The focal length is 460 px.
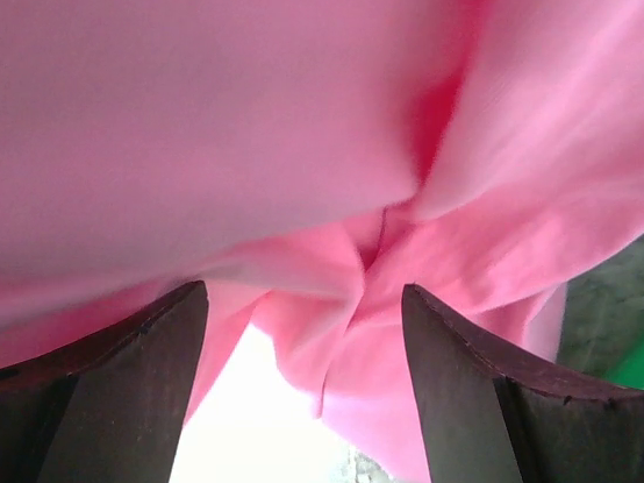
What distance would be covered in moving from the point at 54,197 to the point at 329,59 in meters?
0.076

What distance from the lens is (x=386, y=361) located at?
19.4 centimetres

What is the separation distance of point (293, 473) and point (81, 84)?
25.4 cm

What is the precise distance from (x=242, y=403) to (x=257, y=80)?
0.768ft

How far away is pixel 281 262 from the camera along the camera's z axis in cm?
14.9

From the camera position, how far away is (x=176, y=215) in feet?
0.392

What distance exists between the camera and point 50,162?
10.2 cm

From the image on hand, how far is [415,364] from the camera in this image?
5.11 inches

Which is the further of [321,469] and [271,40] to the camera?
[321,469]

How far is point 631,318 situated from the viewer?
211 millimetres

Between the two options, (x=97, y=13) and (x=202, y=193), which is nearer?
(x=97, y=13)

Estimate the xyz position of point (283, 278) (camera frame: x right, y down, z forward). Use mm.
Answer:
(-13, 13, 154)

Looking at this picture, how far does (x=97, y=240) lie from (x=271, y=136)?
0.051 meters

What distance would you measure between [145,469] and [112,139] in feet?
0.246

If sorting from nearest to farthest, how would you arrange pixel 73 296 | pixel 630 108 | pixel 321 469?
pixel 73 296
pixel 630 108
pixel 321 469

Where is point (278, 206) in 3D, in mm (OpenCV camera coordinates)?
(-13, -10, 135)

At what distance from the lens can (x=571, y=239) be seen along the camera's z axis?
0.556 ft

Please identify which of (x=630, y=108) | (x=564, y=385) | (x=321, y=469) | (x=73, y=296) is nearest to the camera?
(x=564, y=385)

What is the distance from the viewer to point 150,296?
0.134 meters

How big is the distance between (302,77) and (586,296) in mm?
179

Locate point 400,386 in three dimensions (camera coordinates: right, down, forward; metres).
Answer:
(0.034, 0.063, 0.197)

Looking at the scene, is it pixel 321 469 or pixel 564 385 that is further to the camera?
pixel 321 469

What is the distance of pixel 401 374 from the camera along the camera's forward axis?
19.5 centimetres
